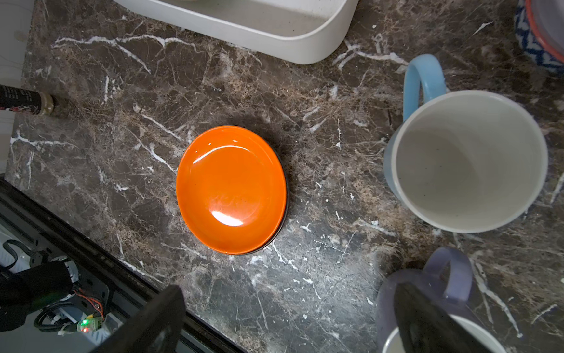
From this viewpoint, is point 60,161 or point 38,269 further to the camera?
point 60,161

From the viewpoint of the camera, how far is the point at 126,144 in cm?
36.0

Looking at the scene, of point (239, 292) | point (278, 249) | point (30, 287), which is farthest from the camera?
point (30, 287)

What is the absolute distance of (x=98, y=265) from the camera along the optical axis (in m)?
0.394

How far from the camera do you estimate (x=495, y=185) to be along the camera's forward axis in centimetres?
14.3

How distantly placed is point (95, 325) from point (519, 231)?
0.582 meters

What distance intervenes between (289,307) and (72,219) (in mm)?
414

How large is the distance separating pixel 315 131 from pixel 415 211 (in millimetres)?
149

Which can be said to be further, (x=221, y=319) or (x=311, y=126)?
(x=221, y=319)

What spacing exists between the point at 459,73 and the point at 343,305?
0.884ft

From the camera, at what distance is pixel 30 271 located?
358mm

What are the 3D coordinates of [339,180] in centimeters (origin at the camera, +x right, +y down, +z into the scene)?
(6.9, 0.5, 25.8)

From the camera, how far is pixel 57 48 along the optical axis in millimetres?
400

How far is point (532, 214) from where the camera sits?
20.1 cm

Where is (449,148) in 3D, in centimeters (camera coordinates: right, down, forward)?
(17.0, -2.6, 21.4)

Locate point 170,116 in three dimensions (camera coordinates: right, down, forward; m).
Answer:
(-0.166, -0.084, 0.330)

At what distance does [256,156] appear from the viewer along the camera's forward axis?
0.278 metres

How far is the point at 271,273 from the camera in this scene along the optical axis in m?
0.292

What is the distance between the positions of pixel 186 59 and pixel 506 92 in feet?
1.254

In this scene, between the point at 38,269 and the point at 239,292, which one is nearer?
the point at 239,292

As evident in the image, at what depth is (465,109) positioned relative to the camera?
0.469ft

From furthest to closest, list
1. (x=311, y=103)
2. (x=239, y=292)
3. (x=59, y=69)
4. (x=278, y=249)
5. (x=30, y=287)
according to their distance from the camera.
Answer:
(x=59, y=69) > (x=30, y=287) > (x=239, y=292) > (x=278, y=249) > (x=311, y=103)

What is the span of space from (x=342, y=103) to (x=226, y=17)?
18.9 centimetres
